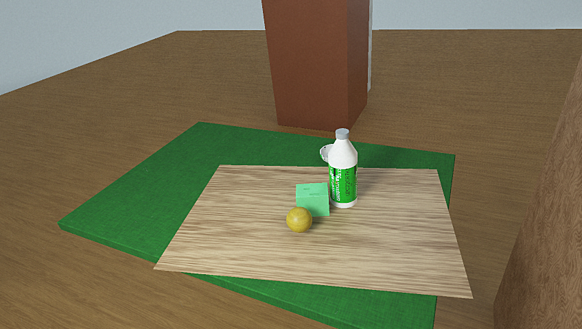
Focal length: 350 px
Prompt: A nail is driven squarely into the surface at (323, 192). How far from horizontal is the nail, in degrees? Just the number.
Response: 89

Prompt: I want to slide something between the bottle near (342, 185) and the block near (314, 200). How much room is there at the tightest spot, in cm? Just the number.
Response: 0.5

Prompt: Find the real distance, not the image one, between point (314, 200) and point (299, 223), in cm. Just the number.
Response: 7.6

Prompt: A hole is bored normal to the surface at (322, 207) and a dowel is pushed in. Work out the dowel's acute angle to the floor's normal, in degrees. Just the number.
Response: 90

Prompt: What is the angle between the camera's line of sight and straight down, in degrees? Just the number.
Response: 57

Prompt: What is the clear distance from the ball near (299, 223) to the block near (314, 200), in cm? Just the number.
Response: 1.2

